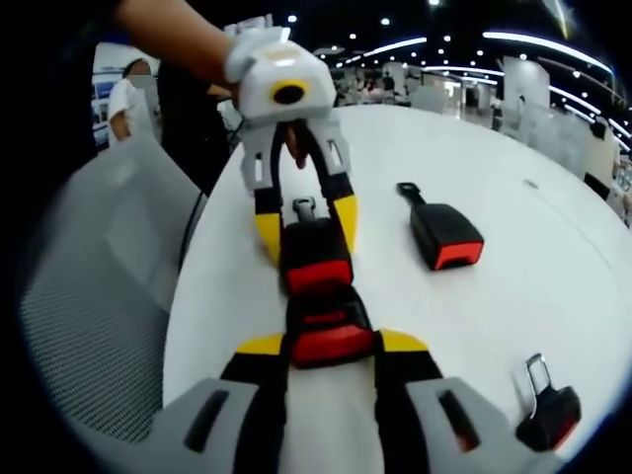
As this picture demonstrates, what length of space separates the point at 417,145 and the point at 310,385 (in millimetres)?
498

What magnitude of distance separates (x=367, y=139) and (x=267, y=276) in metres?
0.45

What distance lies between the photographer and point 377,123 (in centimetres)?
66.6

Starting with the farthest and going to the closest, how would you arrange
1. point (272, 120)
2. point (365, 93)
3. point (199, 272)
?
point (365, 93) > point (199, 272) > point (272, 120)

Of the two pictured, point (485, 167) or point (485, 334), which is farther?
point (485, 167)

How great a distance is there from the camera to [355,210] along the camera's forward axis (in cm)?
17.4

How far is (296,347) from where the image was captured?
10.0cm

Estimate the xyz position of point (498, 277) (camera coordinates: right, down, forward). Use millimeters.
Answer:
(152, 32, 132)

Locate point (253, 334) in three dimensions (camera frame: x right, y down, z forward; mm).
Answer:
(-50, 66, 132)

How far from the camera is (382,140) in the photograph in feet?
1.52

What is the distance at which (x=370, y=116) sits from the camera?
2.792ft

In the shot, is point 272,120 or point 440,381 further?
point 272,120

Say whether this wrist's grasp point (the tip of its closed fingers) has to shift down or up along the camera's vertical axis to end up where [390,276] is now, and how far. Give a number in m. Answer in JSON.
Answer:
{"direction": "up", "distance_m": 0.034}

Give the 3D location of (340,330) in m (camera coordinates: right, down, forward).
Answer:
(0.009, 0.046, 0.102)

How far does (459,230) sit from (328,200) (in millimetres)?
114

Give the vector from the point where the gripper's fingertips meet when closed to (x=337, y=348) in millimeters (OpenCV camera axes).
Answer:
(3, -6, -26)

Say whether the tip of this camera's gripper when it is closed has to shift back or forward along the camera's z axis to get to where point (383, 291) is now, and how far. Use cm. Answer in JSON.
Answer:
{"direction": "forward", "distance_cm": 2.2}

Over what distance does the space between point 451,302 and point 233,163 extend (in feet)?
1.82

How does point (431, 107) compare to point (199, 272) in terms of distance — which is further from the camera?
point (431, 107)

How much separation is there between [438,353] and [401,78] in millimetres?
6408

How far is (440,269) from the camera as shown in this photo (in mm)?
149

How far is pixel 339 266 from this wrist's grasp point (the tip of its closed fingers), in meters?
0.05

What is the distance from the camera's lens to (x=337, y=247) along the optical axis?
0.481ft

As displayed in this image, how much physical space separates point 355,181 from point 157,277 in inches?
11.55

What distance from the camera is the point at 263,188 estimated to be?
0.17 m

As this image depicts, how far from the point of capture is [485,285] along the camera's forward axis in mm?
130

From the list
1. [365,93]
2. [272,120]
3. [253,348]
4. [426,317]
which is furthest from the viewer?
[365,93]
